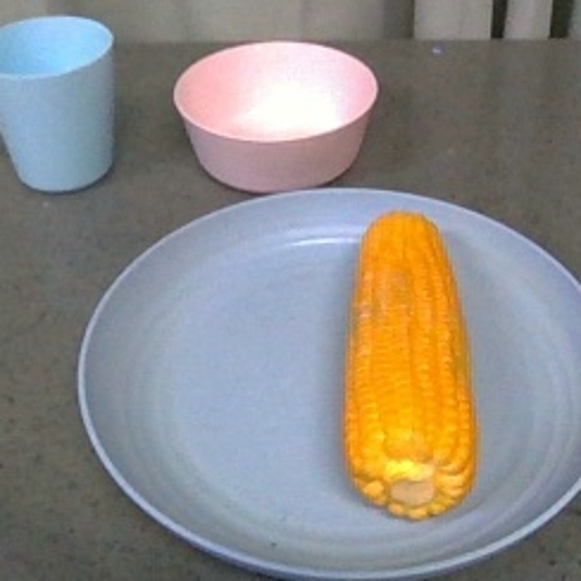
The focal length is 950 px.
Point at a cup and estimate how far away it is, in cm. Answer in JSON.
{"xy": [75, 98], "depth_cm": 51.2}
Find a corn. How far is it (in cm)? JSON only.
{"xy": [408, 413], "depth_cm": 34.0}
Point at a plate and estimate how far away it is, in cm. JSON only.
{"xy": [217, 336], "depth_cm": 43.6}
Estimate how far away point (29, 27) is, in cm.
54.9
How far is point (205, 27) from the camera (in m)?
0.721
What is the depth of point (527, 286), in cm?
44.0
